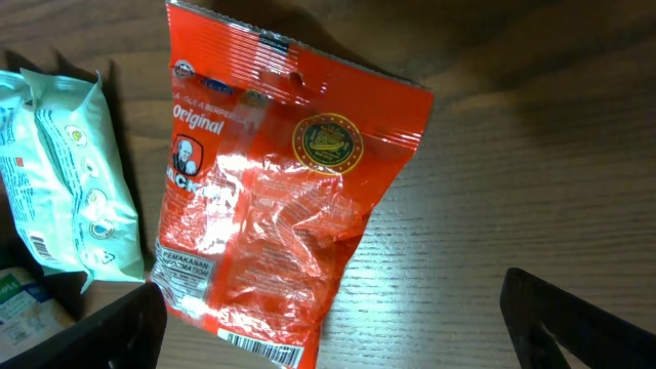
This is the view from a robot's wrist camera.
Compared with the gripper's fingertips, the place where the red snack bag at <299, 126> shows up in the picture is higher.
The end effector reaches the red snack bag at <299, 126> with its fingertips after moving 11 mm left, 36 mm up and 61 mm forward.
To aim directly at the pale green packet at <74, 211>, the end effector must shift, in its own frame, down.
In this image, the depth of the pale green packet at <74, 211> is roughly 190 mm.
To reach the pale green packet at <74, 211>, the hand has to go left.
